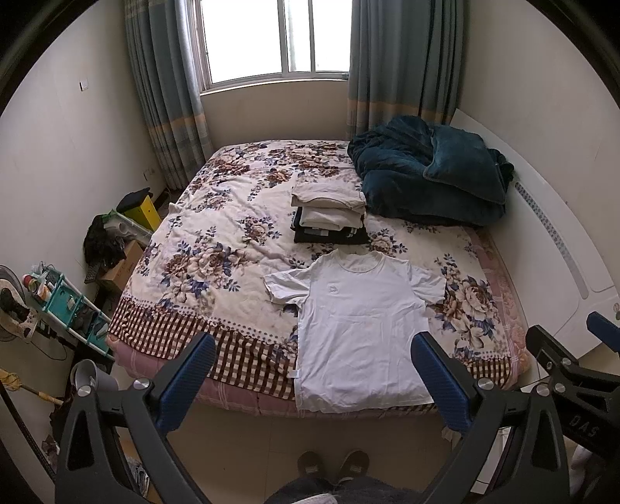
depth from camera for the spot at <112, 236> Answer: The range from the camera to the spot at <112, 236> is 119.0cm.
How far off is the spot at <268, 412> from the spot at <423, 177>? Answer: The actual distance between the spot at <423, 177> and the spot at <268, 412> is close to 97.9cm.
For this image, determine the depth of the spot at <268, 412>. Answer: The spot at <268, 412> lies at roughly 59.1cm from the camera.
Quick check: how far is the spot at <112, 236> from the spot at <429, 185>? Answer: As the crow flies, the spot at <112, 236> to the spot at <429, 185> is 189.2cm.
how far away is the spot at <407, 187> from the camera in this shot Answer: In this image, the depth of the spot at <407, 187> is roughly 84.6cm.
